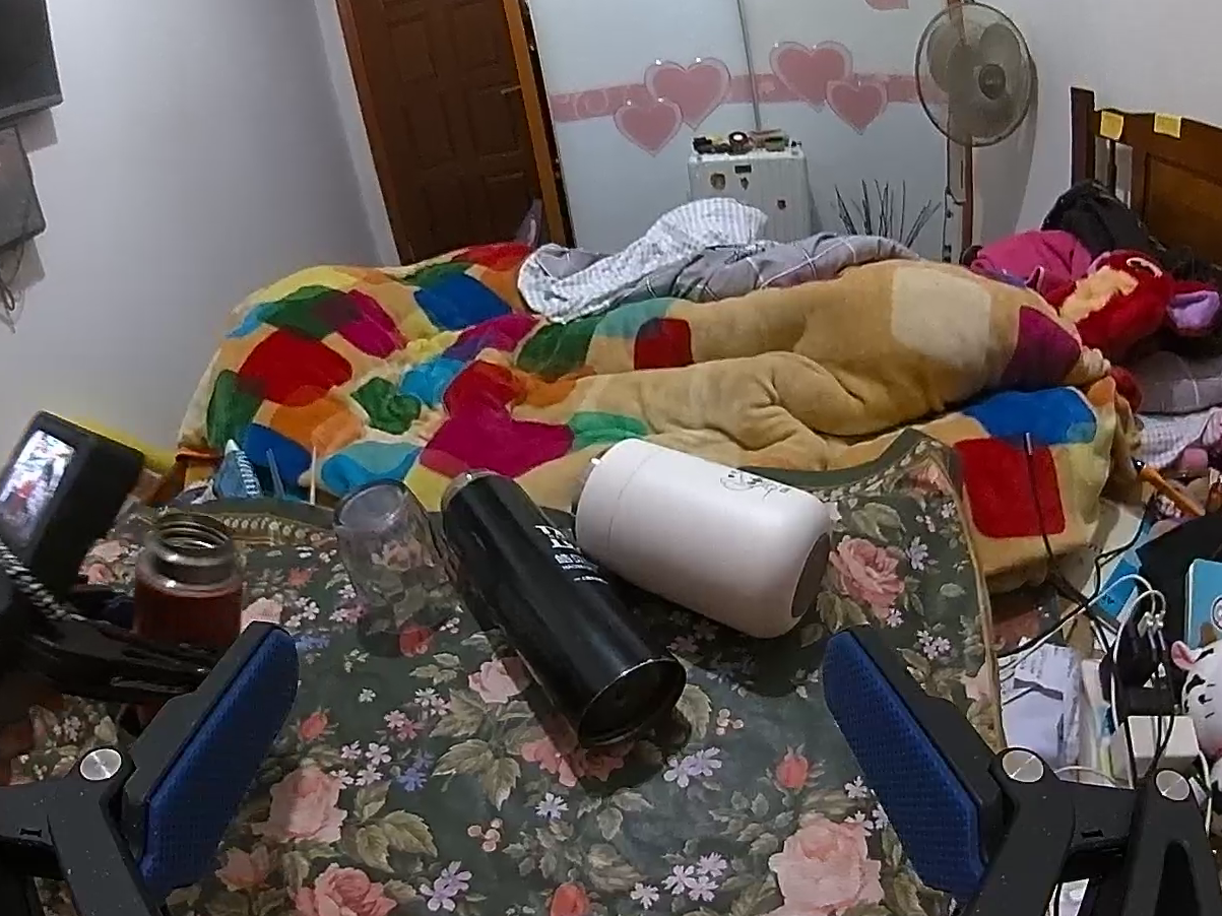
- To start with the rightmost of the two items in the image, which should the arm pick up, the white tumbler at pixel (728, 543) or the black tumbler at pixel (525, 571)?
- The white tumbler
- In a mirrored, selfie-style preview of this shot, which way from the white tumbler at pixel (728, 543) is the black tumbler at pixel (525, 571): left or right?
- Right
